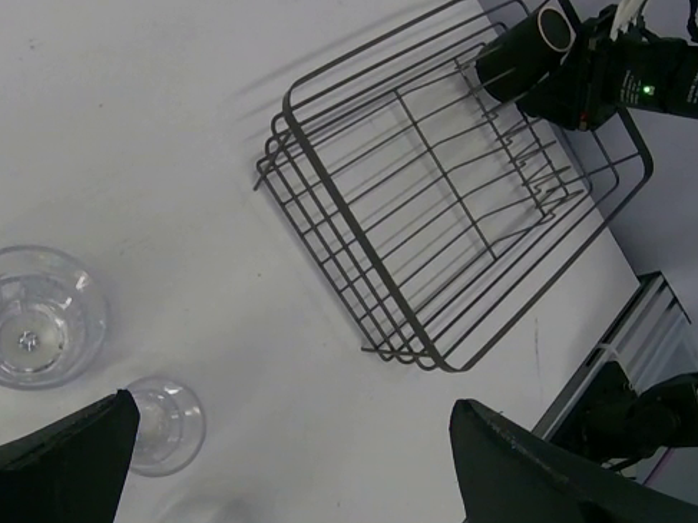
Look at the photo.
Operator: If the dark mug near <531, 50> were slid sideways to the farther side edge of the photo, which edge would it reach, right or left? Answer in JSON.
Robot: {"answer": "left"}
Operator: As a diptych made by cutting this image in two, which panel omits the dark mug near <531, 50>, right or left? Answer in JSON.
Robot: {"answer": "left"}
